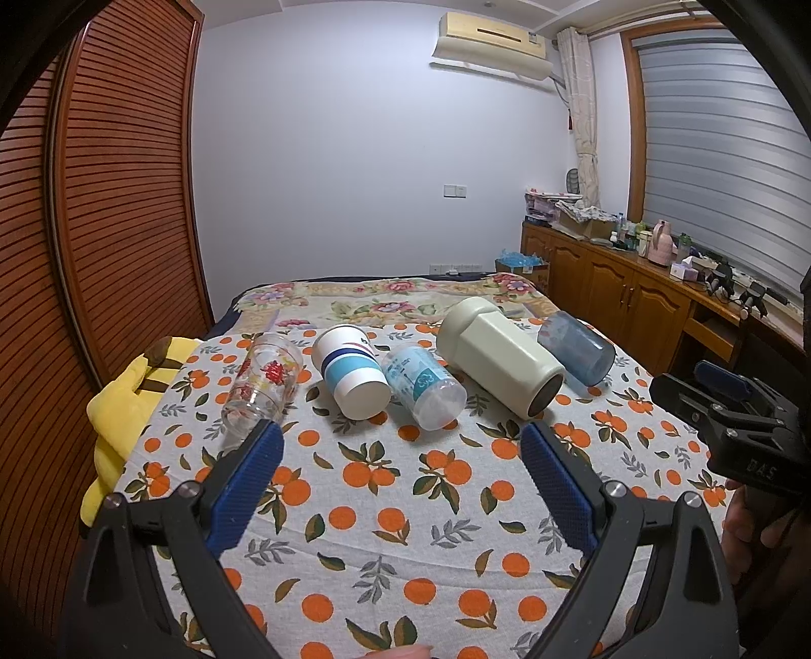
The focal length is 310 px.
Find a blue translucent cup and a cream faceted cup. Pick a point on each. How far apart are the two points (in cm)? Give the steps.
Blue translucent cup: pixel (575, 354), depth ~ 35.0 cm
Cream faceted cup: pixel (499, 355), depth ~ 30.1 cm
Gap in the image plane ~ 12.1 cm
Depth gap = 35.0 - 30.1 = 4.9 cm
Straight-line distance = sqrt(gap in the image plane**2 + depth gap**2) = sqrt(12.1**2 + 4.9**2) = 13.1 cm
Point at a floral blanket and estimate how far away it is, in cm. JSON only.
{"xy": [384, 299], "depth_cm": 131.4}
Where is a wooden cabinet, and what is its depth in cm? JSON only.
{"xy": [623, 289], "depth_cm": 133.6}
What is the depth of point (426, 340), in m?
0.455
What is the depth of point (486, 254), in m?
2.375
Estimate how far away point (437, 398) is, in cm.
27.4
